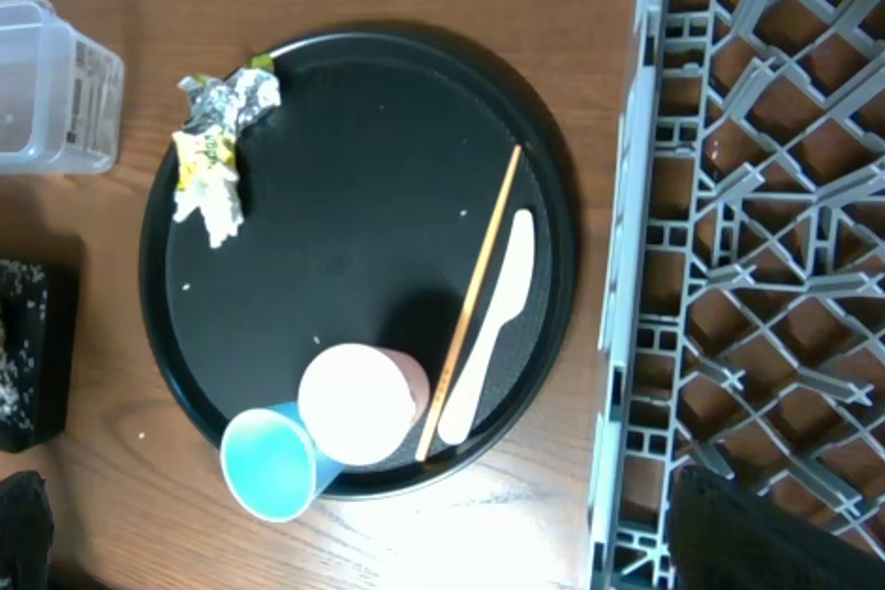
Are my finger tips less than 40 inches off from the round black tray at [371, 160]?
Yes
